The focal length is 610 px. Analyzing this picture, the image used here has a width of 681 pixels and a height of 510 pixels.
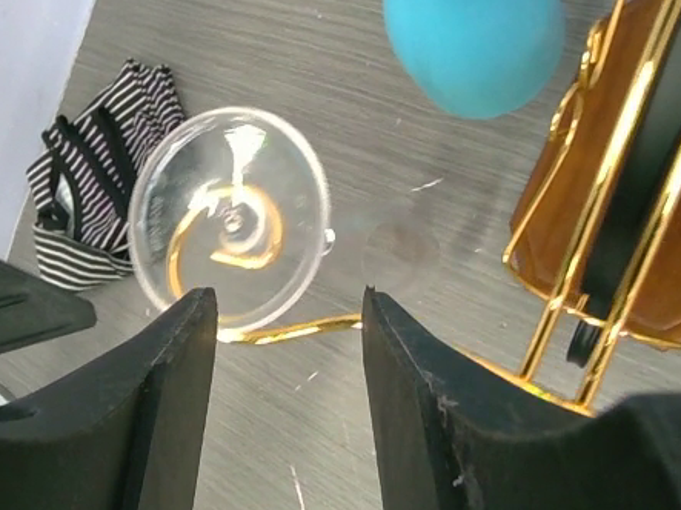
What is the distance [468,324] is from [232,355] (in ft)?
0.672

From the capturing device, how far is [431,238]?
1.478 ft

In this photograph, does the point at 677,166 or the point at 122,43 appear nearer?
the point at 677,166

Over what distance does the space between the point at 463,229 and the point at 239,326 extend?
285 millimetres

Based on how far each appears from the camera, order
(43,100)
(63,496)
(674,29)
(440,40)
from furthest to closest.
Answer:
(43,100) > (440,40) > (674,29) > (63,496)

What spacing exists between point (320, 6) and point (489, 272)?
261mm

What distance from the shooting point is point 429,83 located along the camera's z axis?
295mm

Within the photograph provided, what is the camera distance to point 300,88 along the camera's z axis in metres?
0.504

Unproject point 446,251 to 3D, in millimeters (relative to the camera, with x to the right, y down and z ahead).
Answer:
(76, -3, 445)

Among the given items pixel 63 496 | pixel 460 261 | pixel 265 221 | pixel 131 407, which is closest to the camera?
pixel 63 496

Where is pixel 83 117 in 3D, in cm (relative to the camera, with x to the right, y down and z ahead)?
(-25.6, -13.7, 57.9)

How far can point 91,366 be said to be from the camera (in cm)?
9.3

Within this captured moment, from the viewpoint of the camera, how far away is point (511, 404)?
0.258ft

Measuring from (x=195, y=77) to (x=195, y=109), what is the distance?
32 mm

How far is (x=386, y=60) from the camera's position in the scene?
47.2 centimetres

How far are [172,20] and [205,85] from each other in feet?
0.275

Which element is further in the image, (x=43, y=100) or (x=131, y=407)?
(x=43, y=100)

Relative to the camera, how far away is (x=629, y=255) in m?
0.171

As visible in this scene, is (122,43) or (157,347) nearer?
(157,347)

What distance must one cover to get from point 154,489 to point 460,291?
1.218ft

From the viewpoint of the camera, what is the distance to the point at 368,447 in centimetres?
46.4

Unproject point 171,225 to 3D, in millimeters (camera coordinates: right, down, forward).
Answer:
(-56, -10, 195)

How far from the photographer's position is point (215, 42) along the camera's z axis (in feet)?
1.793
